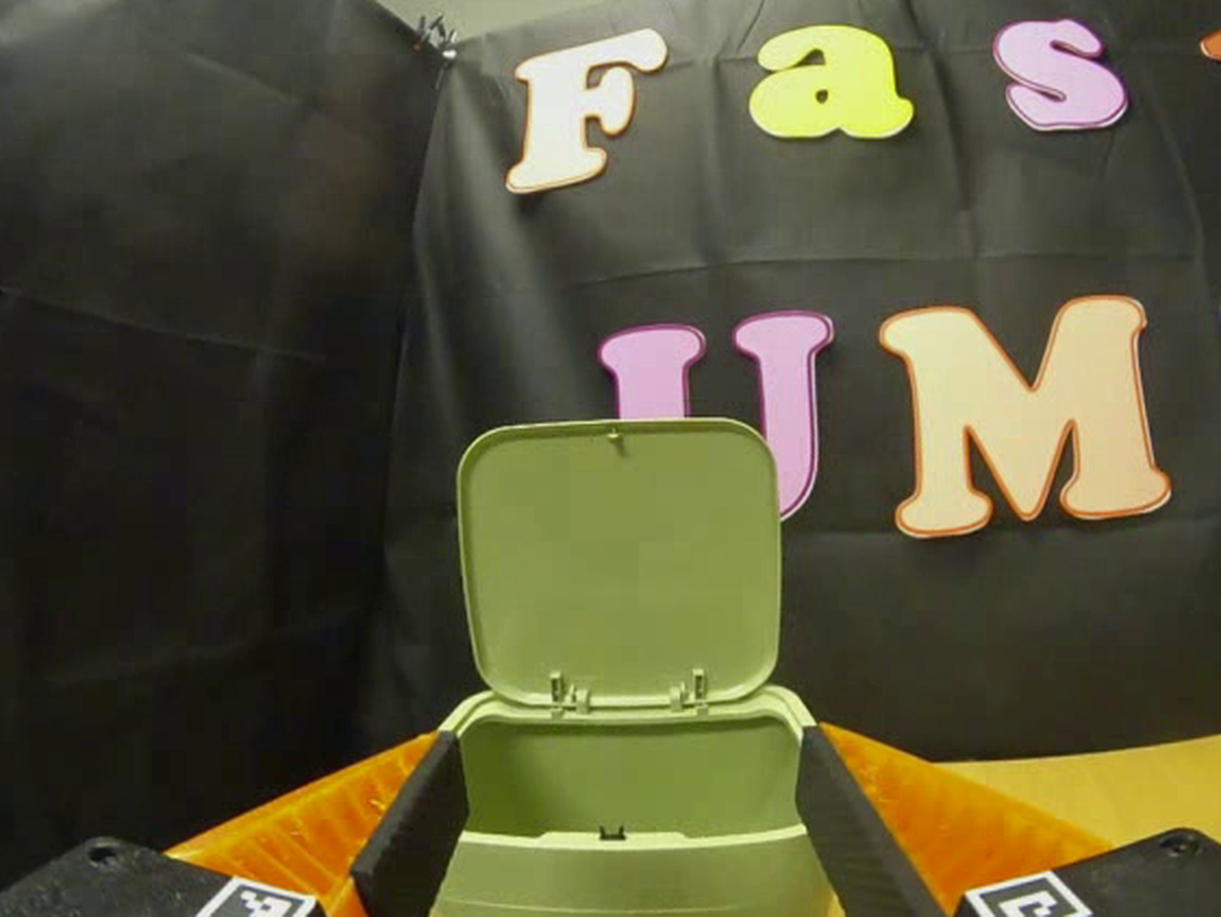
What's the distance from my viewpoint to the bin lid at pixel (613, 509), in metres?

About 0.390 metres

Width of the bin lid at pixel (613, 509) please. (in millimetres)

About 188 millimetres

